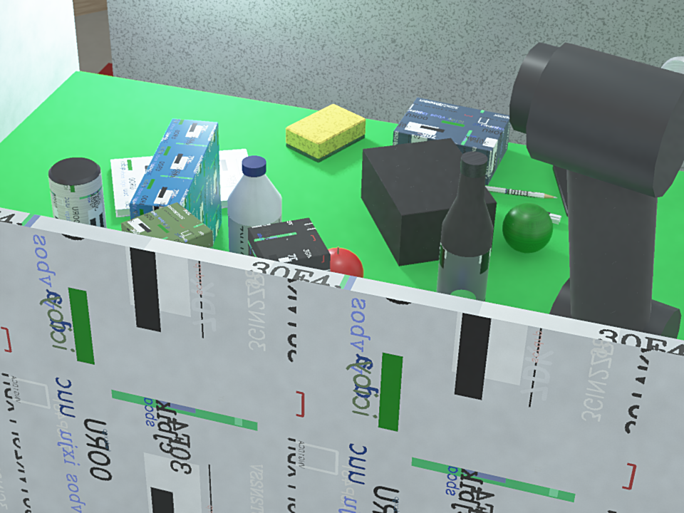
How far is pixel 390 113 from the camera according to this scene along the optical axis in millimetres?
2153

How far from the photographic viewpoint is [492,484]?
3.686ft

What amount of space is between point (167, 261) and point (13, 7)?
905 mm

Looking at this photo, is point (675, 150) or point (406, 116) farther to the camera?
point (406, 116)

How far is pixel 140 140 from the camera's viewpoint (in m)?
1.898

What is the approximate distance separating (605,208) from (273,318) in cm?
30.2

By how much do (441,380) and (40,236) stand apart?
0.375m

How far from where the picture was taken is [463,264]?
147.5 cm

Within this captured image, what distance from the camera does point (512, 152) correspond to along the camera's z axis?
189.7cm

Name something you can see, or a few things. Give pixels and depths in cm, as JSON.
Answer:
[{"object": "ball", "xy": [527, 228], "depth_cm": 163.7}, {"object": "can", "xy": [78, 191], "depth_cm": 157.7}]

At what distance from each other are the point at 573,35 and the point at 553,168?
0.847 feet

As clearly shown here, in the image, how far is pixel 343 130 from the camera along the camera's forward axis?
1872 mm

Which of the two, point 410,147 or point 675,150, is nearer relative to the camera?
point 675,150

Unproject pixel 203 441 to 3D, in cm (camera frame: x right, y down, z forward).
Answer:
(-13.2, 17.6, 120.1)

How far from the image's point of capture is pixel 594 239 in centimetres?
113.1

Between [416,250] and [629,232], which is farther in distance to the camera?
[416,250]

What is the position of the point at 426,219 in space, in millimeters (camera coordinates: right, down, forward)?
(108, -47, 1617)

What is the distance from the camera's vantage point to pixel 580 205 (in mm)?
1109
